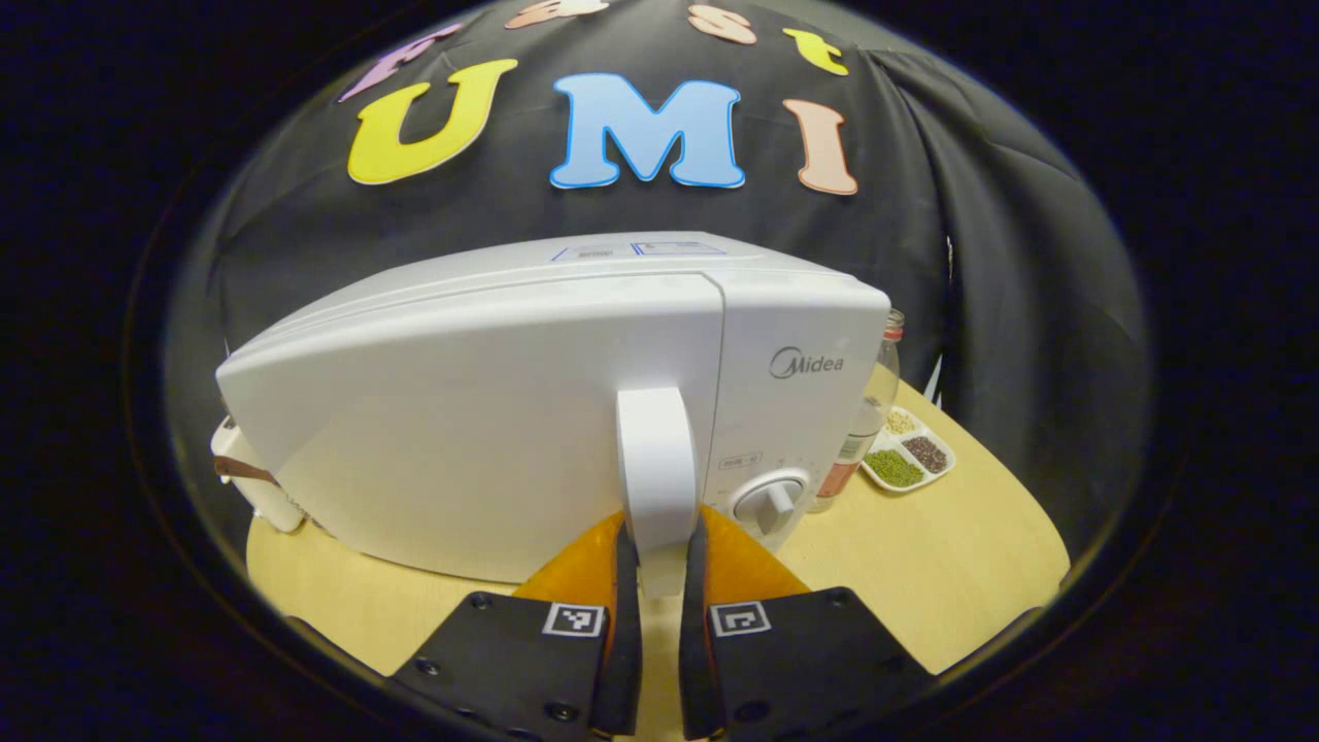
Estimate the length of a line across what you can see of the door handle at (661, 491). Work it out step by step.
Actual size ≈ 2.1 cm
Opposite edges: (623, 495), (696, 488)
Size in the image = √((696 − 623)² + (495 − 488)²) = 73 px
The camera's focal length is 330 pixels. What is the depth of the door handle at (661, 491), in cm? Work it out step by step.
Distance from the camera = focal length × actual size ÷ size in the image = 330 × 2.1 ÷ 73 = 9.5 cm
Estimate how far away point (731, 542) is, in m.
0.102
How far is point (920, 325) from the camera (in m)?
0.689
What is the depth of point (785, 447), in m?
0.132
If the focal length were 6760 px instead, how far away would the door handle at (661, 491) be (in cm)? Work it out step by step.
Distance from the camera = focal length × actual size ÷ size in the image = 6760 × 2.1 ÷ 73 = 194.5 cm
